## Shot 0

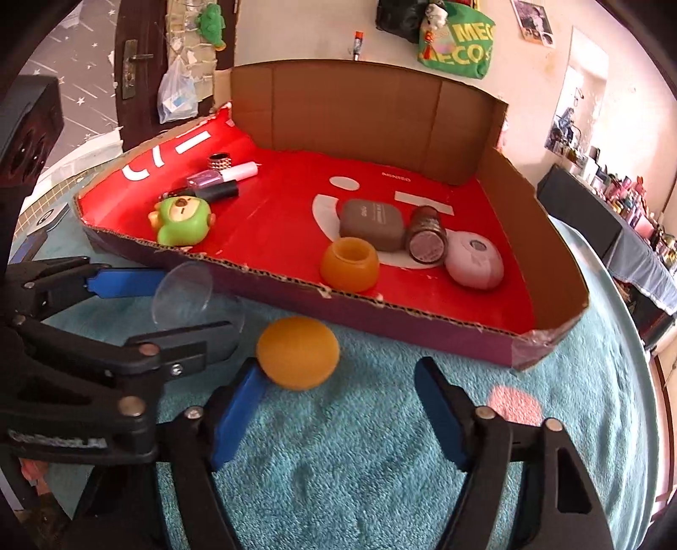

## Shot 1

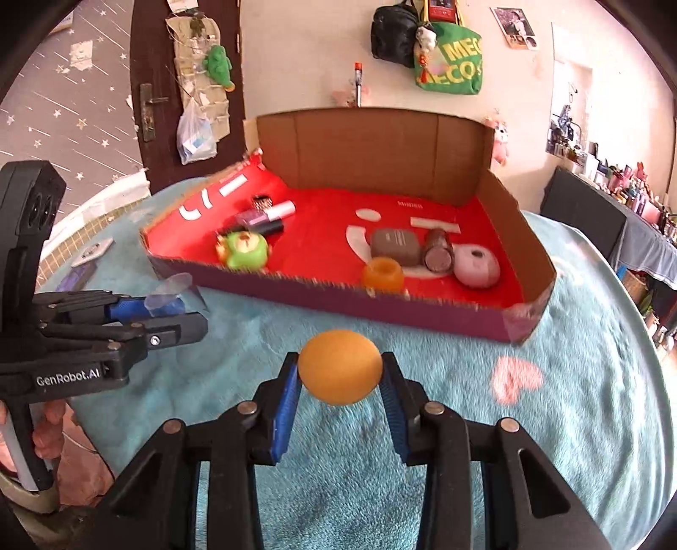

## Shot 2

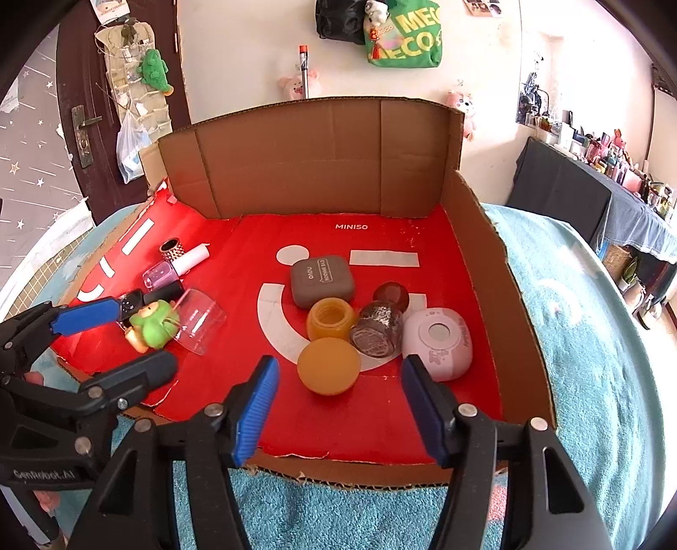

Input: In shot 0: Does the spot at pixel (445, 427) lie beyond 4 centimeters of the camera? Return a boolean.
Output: true
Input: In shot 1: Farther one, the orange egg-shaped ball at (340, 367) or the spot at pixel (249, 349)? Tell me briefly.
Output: The spot at pixel (249, 349).
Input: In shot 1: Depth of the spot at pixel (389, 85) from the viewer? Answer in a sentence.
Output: Its depth is about 97.0 centimeters.
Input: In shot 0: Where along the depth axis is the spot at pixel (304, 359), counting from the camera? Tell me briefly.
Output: Approximately 10.7 centimeters.
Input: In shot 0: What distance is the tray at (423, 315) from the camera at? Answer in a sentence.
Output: The depth is 9.8 centimeters.
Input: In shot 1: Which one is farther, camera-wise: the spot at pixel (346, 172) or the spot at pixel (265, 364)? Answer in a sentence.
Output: The more distant is the spot at pixel (346, 172).
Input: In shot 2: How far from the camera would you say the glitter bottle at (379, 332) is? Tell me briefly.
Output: 15.2 centimeters or so.
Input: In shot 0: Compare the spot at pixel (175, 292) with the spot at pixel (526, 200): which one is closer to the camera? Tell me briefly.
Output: Should be the spot at pixel (175, 292).
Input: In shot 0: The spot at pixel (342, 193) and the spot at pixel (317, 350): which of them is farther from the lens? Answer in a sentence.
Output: The spot at pixel (342, 193) is farther.
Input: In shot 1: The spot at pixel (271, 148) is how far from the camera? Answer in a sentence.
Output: I'd say 36.8 centimeters.
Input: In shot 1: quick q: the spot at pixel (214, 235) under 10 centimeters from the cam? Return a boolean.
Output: false
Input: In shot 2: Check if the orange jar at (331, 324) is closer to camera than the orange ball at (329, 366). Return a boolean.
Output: false
